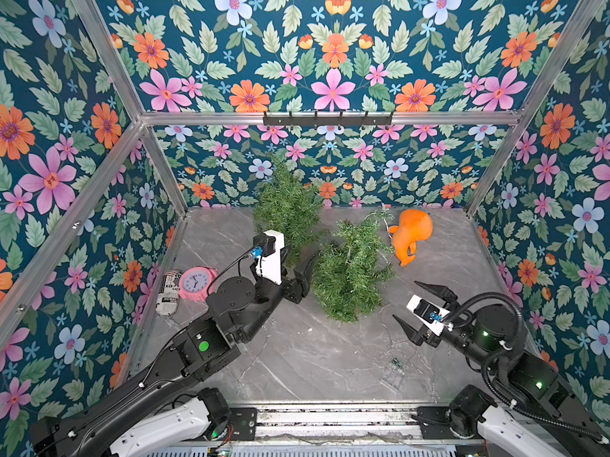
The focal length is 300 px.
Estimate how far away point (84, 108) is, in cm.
74.6
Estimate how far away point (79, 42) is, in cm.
73.3
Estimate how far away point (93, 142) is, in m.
0.79
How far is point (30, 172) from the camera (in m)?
0.61
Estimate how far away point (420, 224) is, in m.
1.07
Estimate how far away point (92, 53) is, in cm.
77.2
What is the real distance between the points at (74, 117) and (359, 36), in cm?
73.2
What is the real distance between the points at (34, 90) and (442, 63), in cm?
97.0
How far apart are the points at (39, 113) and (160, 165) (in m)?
0.44
